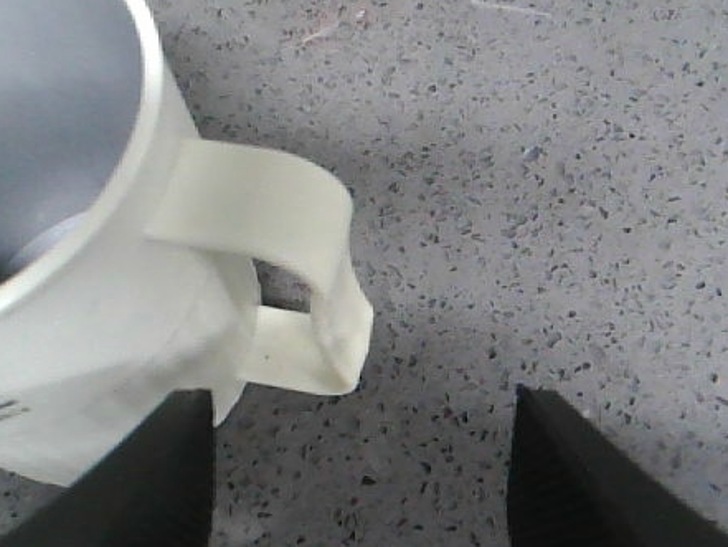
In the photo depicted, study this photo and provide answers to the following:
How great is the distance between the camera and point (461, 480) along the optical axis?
0.185 metres

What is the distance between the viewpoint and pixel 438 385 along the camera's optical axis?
0.195 metres

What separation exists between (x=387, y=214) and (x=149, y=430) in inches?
4.96

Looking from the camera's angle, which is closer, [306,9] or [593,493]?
[593,493]

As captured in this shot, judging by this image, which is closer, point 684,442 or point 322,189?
point 322,189

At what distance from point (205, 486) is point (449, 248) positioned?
11.4 cm

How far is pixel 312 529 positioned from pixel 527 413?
0.090m

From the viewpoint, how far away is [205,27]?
248 mm

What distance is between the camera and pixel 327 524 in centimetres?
18.4

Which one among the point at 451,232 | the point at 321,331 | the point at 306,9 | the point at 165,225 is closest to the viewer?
the point at 165,225

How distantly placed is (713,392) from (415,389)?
0.068 m

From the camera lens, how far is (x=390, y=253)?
21.0 centimetres

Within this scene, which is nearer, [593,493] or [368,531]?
[593,493]

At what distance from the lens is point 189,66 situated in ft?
0.794

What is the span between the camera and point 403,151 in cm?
22.3

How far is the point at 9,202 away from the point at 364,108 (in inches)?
3.82

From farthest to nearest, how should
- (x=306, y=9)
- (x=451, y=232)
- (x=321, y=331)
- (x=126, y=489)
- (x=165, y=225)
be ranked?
(x=306, y=9) → (x=451, y=232) → (x=321, y=331) → (x=165, y=225) → (x=126, y=489)

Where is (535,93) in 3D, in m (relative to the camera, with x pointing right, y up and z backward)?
(0.048, 0.050, -0.227)

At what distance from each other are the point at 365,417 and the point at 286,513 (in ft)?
0.092

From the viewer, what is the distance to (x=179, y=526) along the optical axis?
0.319 feet

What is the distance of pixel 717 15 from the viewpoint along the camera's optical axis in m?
0.233

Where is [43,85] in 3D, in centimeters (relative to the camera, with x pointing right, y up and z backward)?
(-6.6, 3.9, -16.8)

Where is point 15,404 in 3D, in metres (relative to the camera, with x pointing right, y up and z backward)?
(-0.054, -0.020, -0.127)
